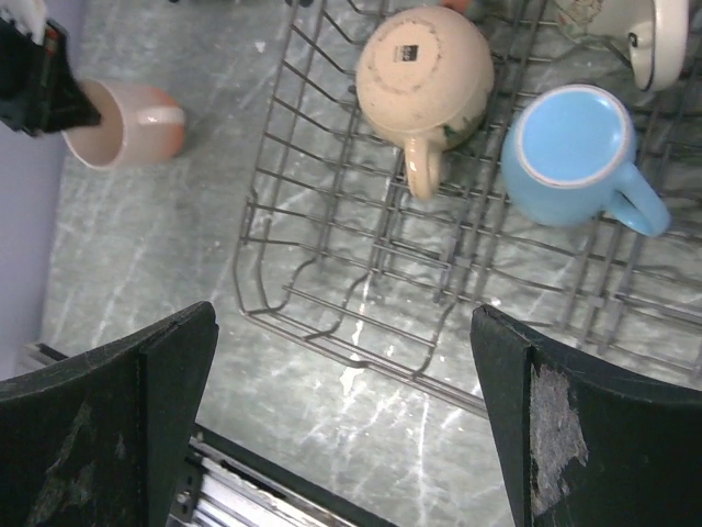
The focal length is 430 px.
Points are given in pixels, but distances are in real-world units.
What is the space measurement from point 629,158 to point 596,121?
27 millimetres

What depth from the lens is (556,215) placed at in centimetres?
28.5

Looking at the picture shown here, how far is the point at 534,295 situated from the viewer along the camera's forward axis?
346 millimetres

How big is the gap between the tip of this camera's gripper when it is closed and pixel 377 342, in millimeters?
262

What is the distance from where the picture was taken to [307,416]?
1.428 feet

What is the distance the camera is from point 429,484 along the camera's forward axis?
381mm

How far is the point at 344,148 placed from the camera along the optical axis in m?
0.417

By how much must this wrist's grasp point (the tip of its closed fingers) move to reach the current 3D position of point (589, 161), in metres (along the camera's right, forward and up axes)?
(0.128, 0.082, 0.070)

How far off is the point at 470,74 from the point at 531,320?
0.636ft

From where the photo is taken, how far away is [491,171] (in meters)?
0.357

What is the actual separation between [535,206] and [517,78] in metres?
0.136

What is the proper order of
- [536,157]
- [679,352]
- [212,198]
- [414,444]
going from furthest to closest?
[212,198], [414,444], [679,352], [536,157]

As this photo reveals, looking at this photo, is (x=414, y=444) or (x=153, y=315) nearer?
(x=414, y=444)

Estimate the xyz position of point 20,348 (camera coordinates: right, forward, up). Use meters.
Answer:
(-0.520, 0.653, -0.135)

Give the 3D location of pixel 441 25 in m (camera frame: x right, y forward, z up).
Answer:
(0.054, 0.283, 0.155)

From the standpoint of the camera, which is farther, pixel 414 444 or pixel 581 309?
pixel 414 444

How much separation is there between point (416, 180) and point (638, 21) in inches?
6.90

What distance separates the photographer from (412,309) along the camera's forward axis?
1.278 ft

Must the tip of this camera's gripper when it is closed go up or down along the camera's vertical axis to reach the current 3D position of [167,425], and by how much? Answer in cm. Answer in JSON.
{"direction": "down", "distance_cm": 2.5}

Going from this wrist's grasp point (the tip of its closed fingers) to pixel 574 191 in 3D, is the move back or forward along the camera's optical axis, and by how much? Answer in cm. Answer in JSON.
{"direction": "forward", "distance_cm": 8.9}

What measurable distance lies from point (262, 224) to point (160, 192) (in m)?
0.162

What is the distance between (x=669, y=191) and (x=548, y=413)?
0.294m

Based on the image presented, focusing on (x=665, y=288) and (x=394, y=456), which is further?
(x=394, y=456)

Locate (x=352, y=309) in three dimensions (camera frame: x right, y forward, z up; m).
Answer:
(-0.006, 0.416, -0.047)

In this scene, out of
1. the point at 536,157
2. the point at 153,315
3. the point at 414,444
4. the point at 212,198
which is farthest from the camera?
the point at 153,315

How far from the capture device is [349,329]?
0.417 meters

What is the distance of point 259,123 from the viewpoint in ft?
1.531
